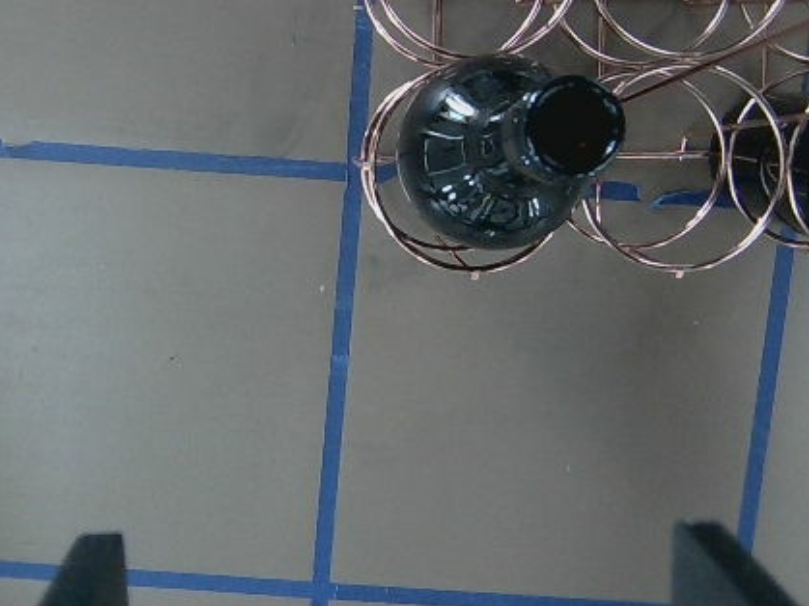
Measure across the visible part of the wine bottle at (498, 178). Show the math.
Physical size: about 6.8 cm
Edge pixels: (478, 246), (533, 63)
Size in pixels = sqrt((533 - 478)^2 + (246 - 63)^2) = 191 px
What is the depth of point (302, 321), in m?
0.492
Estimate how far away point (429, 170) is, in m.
0.319
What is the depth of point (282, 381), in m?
0.496
